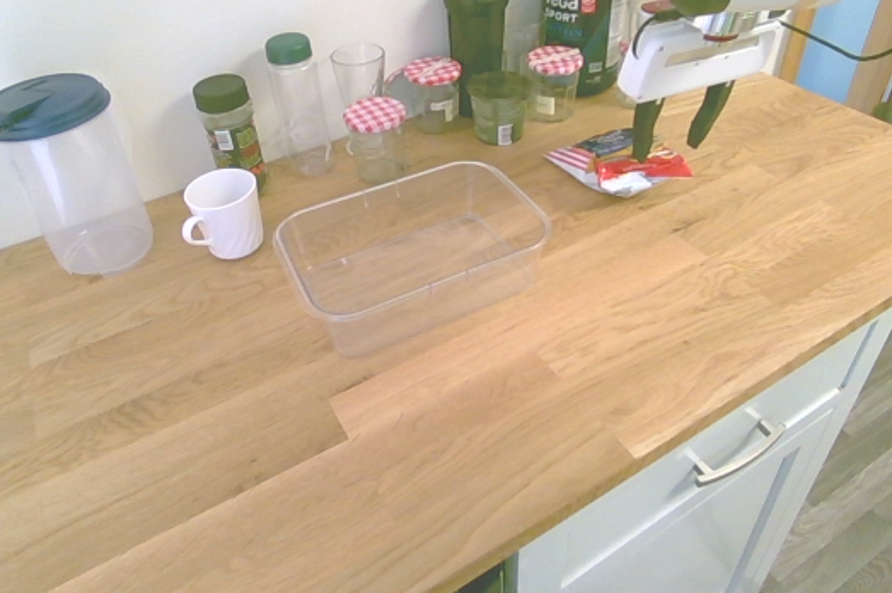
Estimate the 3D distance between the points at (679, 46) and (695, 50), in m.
0.029
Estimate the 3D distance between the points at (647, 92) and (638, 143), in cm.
9.2
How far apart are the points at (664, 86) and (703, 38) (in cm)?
6.0
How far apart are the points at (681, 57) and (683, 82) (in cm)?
3.3
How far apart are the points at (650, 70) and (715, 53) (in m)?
0.092
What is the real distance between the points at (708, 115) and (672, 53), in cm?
14.1
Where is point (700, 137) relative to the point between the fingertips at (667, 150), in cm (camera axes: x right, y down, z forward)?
4.0, -1.7, 0.1
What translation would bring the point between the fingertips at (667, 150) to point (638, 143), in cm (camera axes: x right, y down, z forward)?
-4.5, -0.5, -3.1
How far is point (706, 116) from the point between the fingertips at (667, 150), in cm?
5.9
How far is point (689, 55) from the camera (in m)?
0.712
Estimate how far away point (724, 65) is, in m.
0.743
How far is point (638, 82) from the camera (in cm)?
70.0
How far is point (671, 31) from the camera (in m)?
0.687
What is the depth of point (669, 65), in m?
0.704
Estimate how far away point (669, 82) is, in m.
0.720
